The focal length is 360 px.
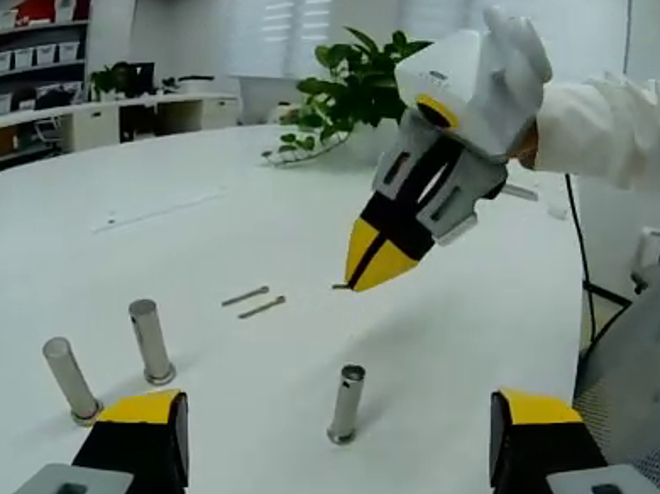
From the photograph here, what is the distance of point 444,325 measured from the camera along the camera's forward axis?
1.111ft

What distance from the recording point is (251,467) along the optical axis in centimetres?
18.6

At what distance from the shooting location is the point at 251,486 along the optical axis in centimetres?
17.3

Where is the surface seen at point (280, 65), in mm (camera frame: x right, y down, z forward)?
(-522, -1892, 3363)

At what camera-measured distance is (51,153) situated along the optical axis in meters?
3.306

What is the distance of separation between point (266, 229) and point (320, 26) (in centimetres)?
317.5

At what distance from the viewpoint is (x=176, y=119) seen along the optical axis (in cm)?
330.1

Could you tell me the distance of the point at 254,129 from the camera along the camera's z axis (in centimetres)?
128.4

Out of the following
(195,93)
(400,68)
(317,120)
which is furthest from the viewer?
(195,93)

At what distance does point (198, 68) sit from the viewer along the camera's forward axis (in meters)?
4.316

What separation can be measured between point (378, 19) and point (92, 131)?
2525mm

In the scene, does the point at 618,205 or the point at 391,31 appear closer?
the point at 618,205

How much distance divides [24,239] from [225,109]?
10.269 feet

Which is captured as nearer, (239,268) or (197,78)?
(239,268)

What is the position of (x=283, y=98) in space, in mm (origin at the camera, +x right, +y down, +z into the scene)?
(-247, -784, 1772)

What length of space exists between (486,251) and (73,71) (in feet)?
18.639

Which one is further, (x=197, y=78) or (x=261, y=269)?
(x=197, y=78)

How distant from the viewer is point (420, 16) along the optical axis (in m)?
2.285

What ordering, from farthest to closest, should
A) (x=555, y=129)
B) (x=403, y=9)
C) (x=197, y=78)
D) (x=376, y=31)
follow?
1. (x=197, y=78)
2. (x=376, y=31)
3. (x=403, y=9)
4. (x=555, y=129)

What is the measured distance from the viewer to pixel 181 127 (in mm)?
3265

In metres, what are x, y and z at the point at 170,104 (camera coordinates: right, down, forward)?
(-1.711, -1.520, 3.333)

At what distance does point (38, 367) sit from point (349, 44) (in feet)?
2.971

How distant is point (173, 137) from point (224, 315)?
3.058 ft
